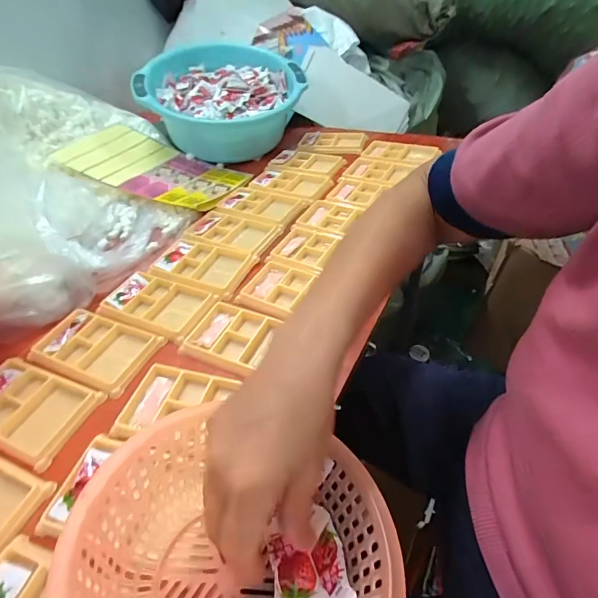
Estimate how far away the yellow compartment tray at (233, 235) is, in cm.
54.4
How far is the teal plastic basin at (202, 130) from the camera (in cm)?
72.4
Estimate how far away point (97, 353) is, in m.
0.400
